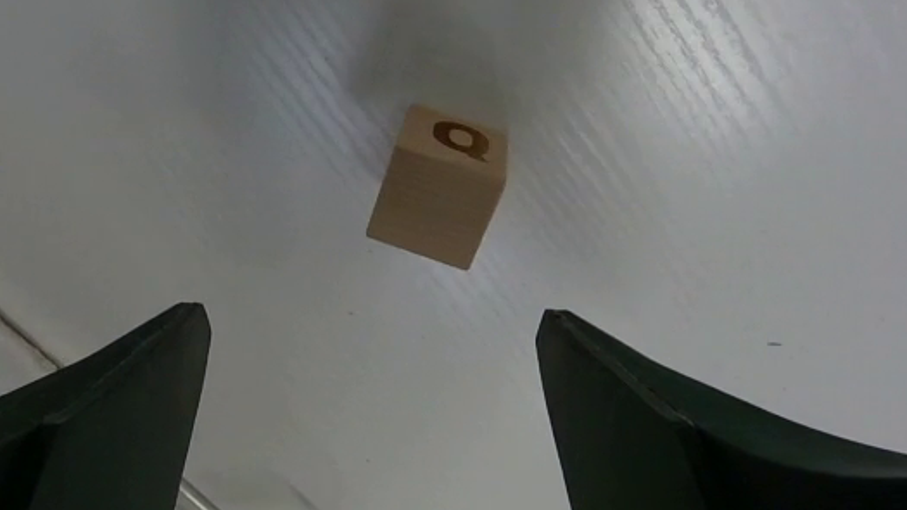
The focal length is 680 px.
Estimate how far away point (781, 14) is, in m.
0.164
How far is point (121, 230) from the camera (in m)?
0.236
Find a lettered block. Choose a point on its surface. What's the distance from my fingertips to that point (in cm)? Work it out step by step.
Where the fingertips would meet: at (366, 328), depth ≈ 14.9 cm
Lettered block: at (439, 185), depth ≈ 17.3 cm
Ahead = object depth − fingertip depth = 17.3 − 14.9 = 2.4 cm
Right of the fingertips ≈ 1.8 cm
Down from the fingertips ≈ -3.3 cm
Distance = √(ahead² + right² + down²) = √(2.4² + 1.8² + (-3.3)²) = 4.5 cm
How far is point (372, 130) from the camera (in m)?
0.200
